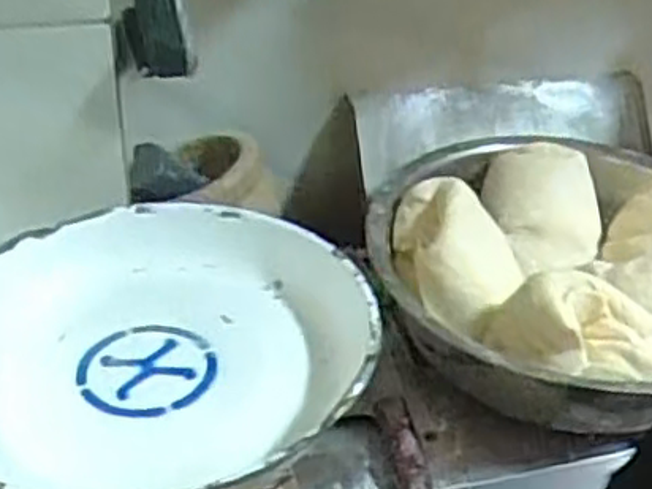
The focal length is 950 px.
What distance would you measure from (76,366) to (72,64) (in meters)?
0.210

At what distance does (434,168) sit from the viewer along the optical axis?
2.964 ft

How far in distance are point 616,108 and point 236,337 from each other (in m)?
0.637

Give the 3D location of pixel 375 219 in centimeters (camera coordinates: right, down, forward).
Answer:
(4.5, -2.3, 85.5)

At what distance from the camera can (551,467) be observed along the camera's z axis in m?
0.767

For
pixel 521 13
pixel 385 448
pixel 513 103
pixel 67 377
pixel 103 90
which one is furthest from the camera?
pixel 513 103

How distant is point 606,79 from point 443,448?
471 mm

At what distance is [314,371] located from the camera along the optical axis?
1.931ft

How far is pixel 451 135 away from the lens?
99.6cm

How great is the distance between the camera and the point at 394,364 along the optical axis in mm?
828

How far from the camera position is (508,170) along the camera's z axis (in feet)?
2.997

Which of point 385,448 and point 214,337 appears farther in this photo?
point 385,448

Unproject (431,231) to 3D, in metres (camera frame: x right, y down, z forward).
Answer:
(0.092, -0.011, 0.828)

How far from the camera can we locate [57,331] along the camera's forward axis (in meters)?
0.596

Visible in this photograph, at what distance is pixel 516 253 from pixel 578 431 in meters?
0.203

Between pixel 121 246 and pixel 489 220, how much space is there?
1.230 ft

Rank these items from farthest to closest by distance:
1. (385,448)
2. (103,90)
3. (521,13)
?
(521,13) > (385,448) > (103,90)

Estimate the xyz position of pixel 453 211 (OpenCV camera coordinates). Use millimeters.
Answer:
(114, -30, 844)

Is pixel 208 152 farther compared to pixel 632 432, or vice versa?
pixel 208 152

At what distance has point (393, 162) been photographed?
3.243ft

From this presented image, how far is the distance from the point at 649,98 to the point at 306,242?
585 mm

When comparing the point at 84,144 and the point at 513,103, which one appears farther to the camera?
the point at 513,103

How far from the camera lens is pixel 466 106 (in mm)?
985
